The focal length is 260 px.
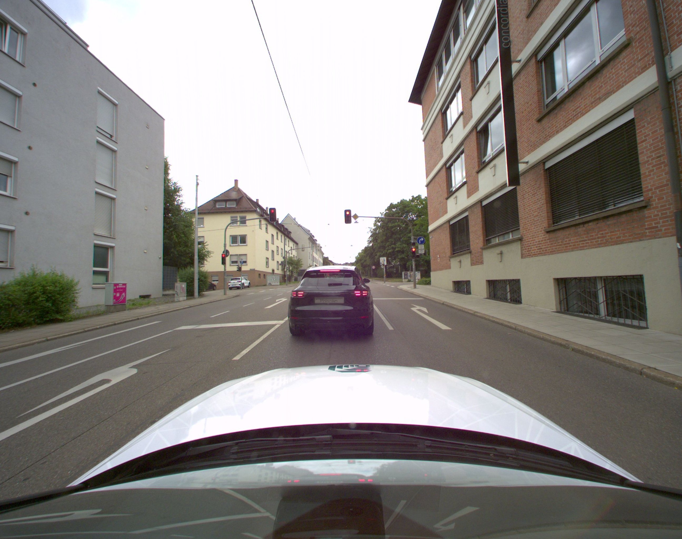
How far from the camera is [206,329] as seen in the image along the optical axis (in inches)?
284

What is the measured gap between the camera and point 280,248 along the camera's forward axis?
51507 mm

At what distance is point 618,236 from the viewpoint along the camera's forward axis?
20.0 ft

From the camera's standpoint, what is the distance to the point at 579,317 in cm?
679

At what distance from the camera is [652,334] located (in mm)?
5037

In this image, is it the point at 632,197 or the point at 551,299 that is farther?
the point at 551,299

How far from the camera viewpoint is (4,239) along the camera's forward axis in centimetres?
981

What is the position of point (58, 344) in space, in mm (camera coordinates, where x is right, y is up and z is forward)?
(-7260, -1917, 6438)

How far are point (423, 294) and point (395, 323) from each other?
8.10 m

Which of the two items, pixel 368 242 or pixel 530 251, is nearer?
pixel 530 251

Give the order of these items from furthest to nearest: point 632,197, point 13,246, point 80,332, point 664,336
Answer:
point 13,246
point 80,332
point 632,197
point 664,336

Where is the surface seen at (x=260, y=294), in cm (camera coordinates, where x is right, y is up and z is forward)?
(-700, -211, 2082)

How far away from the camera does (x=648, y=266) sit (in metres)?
5.48

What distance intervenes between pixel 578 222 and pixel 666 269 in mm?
2240

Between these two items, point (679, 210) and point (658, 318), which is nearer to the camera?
point (679, 210)

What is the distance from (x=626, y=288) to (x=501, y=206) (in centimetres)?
560

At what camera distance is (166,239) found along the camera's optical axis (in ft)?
62.9

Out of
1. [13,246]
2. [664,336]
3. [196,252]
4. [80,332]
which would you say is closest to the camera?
[664,336]

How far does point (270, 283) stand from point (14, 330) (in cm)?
3058

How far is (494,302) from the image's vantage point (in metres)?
10.1

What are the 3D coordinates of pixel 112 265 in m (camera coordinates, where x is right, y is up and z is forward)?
(-13.01, 0.12, 14.23)

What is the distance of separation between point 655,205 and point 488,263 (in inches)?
253

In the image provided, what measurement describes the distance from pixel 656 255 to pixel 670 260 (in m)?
0.24
